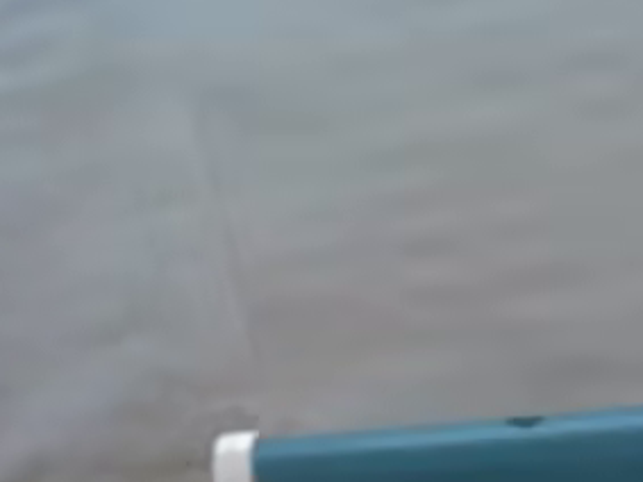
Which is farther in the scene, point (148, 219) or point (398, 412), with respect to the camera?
point (148, 219)

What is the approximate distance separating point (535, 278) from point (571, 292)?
1.19 inches

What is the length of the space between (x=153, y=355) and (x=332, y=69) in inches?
12.62

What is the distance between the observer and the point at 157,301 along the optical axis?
0.706 m

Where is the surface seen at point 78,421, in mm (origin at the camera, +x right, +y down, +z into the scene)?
(-246, 186, 776)

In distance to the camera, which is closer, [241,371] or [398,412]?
[398,412]

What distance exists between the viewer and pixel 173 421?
0.732 metres

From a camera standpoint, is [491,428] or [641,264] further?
[641,264]

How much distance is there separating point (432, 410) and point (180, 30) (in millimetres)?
379

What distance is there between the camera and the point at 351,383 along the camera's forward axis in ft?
2.145

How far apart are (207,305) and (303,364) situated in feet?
0.336

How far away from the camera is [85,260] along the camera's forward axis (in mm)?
724

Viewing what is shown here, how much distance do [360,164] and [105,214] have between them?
0.249 meters

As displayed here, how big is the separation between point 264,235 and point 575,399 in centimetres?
29.6

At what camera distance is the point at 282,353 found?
2.202 feet

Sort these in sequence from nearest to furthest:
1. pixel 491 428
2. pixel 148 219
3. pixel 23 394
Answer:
pixel 491 428 < pixel 148 219 < pixel 23 394

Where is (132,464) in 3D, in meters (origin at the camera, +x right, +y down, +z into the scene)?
(-0.190, 0.229, 0.763)

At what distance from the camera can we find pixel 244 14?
2.018 ft

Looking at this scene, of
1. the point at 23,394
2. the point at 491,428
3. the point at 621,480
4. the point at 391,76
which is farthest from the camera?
the point at 23,394

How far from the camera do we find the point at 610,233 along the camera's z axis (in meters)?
0.547

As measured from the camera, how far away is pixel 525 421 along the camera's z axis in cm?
30.5

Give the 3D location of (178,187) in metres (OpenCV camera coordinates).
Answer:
(-0.122, -0.045, 0.670)

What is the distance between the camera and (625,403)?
56.9 cm
